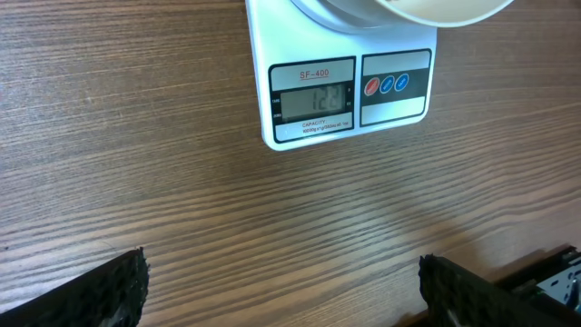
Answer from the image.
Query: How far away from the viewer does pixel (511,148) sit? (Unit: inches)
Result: 13.2
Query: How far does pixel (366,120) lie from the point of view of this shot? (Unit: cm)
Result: 23.9
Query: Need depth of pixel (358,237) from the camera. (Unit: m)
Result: 0.286
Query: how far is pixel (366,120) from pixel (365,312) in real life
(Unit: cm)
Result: 21.0
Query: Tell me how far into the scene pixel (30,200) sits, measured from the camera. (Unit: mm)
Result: 183
